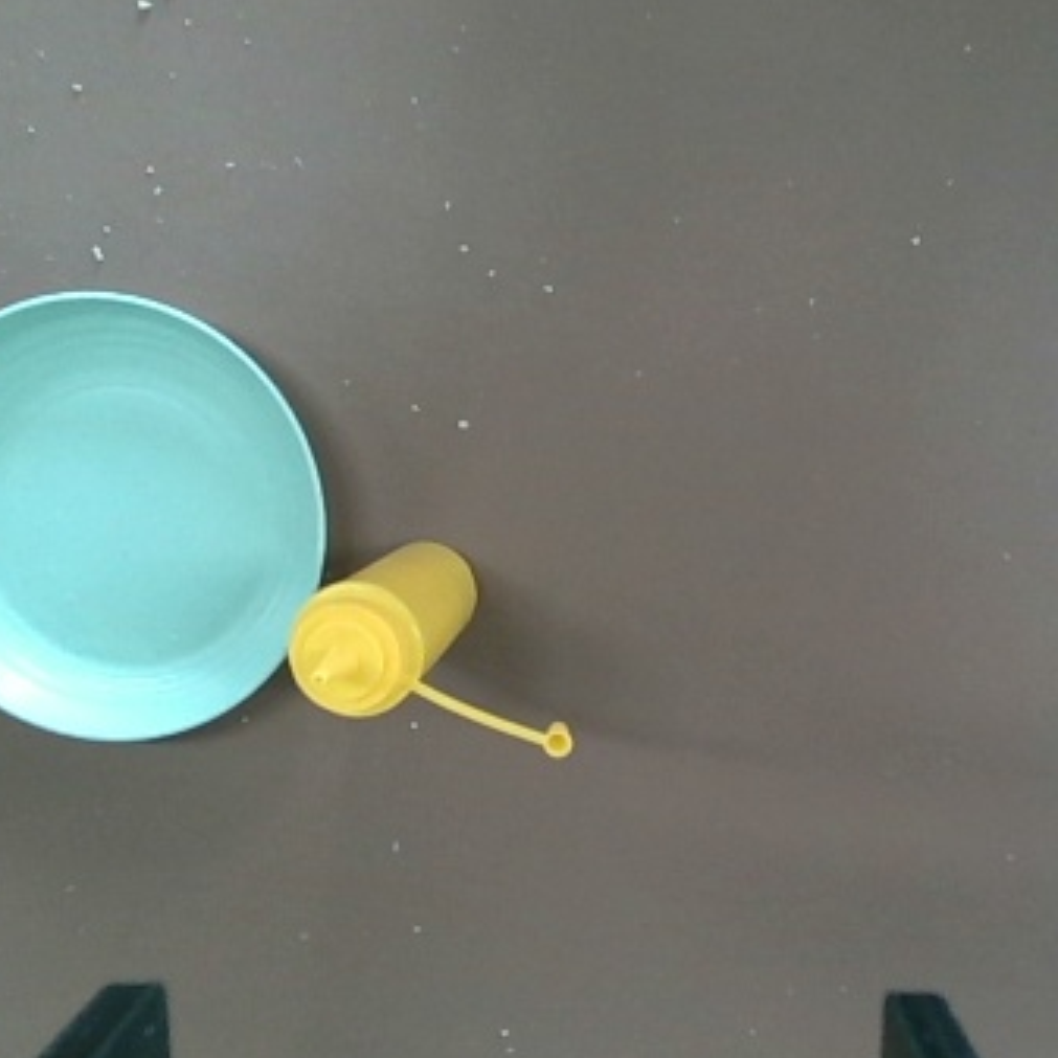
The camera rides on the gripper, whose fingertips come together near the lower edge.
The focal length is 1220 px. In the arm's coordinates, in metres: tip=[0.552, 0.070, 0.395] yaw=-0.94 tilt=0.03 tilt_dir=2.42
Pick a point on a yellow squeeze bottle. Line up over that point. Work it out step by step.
Yellow squeeze bottle: pixel (375, 632)
Spot straight below the gripper: (607, 602)
Error right in the image: about -0.075 m
Error up in the image: about 0.013 m (as if seen from straight overhead; perspective puts the point's pixel below the landing spot)
Image right, in the arm's axes = (cos(yaw), sin(yaw)) = (cos(-0.94), sin(-0.94)) = (0.590, -0.808)
Image up, in the arm's axes = (-sin(yaw), cos(yaw)) = (0.808, 0.590)
Move = error right * image right + error up * image up = -0.075 * (0.590, -0.808) + 0.013 * (0.808, 0.590) = (-0.034, 0.068) m
Goal = tip + move = (0.552, 0.070) + (-0.034, 0.068) = (0.518, 0.138) m
Distance to move = sqrt((-0.034)^2 + 0.068^2) = 0.076 m
Lined up to begin with (within 0.02 m)? 0.076 >= 0.02, so no
